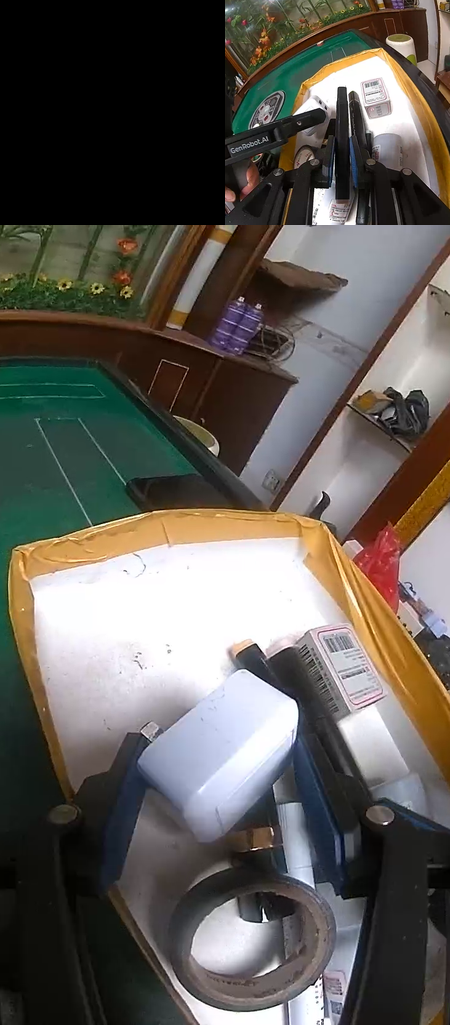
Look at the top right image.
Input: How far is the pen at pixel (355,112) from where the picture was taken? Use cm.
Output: Approximately 16.6 centimeters
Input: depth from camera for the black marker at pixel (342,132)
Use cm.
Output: Approximately 12.3 centimeters
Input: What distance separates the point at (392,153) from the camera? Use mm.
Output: Approximately 107 millimeters
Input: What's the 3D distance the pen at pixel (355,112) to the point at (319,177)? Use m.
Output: Approximately 0.112 meters
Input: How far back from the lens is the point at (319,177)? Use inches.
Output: Approximately 2.7 inches
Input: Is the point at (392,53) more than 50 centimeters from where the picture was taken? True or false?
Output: False
